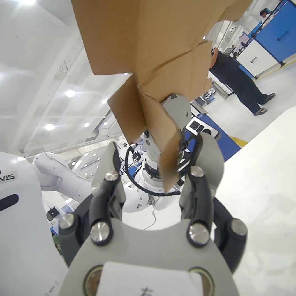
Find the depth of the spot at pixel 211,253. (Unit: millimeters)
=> That's 52 mm.
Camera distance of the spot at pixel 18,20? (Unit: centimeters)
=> Close to 228.8 cm.
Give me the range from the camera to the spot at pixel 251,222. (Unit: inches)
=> Its depth is about 13.1 in.
